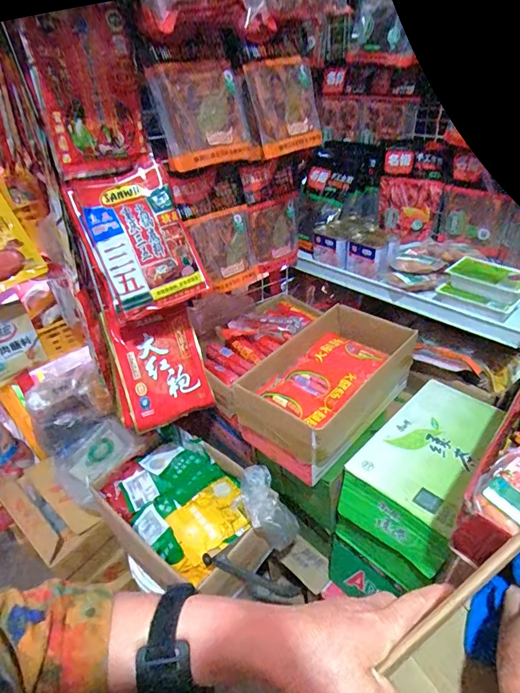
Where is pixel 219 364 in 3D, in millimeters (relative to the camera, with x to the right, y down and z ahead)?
(-94, 42, 929)

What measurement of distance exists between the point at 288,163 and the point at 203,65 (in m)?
0.275

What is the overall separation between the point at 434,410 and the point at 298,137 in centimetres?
61.9

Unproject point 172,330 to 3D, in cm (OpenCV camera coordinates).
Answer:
(-18.5, -3.4, 84.9)

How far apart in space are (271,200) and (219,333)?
328 millimetres

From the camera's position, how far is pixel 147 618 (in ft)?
0.903

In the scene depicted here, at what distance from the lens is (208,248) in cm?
80.2

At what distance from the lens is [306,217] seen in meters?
1.085

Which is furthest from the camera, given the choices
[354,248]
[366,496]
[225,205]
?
[354,248]

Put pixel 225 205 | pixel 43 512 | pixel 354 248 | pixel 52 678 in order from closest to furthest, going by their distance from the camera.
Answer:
1. pixel 52 678
2. pixel 225 205
3. pixel 354 248
4. pixel 43 512

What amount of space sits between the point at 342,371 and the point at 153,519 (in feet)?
1.651

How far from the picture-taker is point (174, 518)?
85.9 centimetres

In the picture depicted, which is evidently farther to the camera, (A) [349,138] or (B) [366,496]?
(A) [349,138]

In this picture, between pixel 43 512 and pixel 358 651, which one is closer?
pixel 358 651

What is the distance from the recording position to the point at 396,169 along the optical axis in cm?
103.2

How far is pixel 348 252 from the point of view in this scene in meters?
0.950

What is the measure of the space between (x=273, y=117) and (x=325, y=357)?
48.4 cm

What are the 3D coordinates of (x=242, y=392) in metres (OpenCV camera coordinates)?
(-0.033, 0.087, 0.758)

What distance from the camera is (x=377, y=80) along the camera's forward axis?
98.4 cm

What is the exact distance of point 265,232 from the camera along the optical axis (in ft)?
3.087

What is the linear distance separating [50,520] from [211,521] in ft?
1.720

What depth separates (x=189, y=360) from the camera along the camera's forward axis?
846 mm

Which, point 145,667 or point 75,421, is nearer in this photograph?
point 145,667
